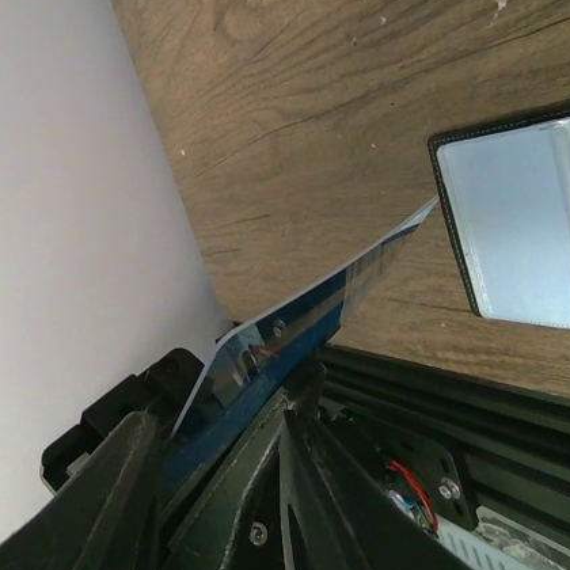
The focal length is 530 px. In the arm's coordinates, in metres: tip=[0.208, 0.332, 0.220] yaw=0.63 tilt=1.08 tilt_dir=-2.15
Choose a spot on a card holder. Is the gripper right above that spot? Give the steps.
Card holder: pixel (543, 187)
Going straight down, the gripper lands: right of the image
Offset right in the image ≈ -0.055 m
Offset up in the image ≈ -0.049 m
Image right, in the arm's axes = (cos(yaw), sin(yaw)) = (cos(0.63), sin(0.63)) = (0.808, 0.589)
Image up, in the arm's axes = (-sin(yaw), cos(yaw)) = (-0.589, 0.808)
Move = offset right × image right + offset up × image up = -0.055 × (0.808, 0.589) + (-0.049) × (-0.589, 0.808) = (-0.016, -0.072) m
Goal = tip + move = (0.208, 0.332) + (-0.016, -0.072) = (0.192, 0.260) m
Distance to move = √((-0.016)² + (-0.072)²) = 0.074 m
Lined up (within 0.02 m)? 0.074 ≥ 0.02, so no
